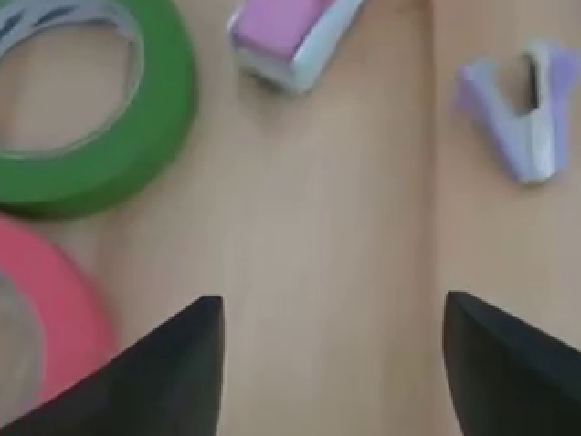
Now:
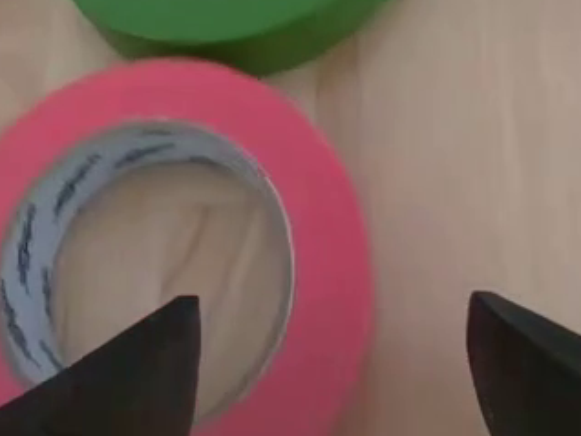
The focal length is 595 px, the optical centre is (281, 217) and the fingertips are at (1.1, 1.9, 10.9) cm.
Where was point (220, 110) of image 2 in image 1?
[9, 256]
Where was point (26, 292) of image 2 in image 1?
out of view
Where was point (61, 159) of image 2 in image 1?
out of view
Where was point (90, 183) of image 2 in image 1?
out of view
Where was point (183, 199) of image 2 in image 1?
out of view
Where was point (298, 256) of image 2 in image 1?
[45, 371]
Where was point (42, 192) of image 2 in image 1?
out of view
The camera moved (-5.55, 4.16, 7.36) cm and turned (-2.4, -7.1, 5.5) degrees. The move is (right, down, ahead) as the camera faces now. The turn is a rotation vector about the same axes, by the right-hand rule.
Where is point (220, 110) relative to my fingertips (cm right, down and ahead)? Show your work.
Same point in image 1: (9, 256)
Lens distortion: small
With the camera's turn undone = (9, 256) rotated by (2.4, 7.1, -5.5) degrees = (98, 251)
Parallax in y = 251 − 110 = 141 px
Pixels from centre = 251 − 217 = 34 px
Depth = (focal length × move down − pixels from centre × move ahead) / parallax = (595 × 4.16 − 34 × 7.36) / 141 = (2475.2 − 250.24) / 141 = 2224.96 / 141 = 15.8 cm
Right of the camera = (x − centre x) × depth / focal length = (220 − 281) × 15.8 / 595 = -1.6 cm
Down from the camera = (y − centre y) × depth / focal length = (110 − 217) × 15.8 / 595 = -2.8 cm
Offset = (right, down, depth) − fingertips = (-1.6, -2.8, 15.8) − (1.1, 1.9, 10.9) = (-2.7, -4.7, 4.9) cm
Between the fingers? no
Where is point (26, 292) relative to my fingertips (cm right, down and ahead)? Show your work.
Same point in image 1: out of view, so can't triangulate
Depth ≈ 16.6 cm
Right of the camera = (x − centre x) × depth / focal length = (26 − 281) × 16.6 / 595 = -7.1 cm
Down from the camera = (y − centre y) × depth / focal length = (292 − 217) × 16.6 / 595 = 2.1 cm
Offset = (right, down, depth) − fingertips = (-7.1, 2.1, 16.6) − (1.1, 1.9, 10.9) = (-8.2, 0.2, 5.7) cm
Between the fingers? no
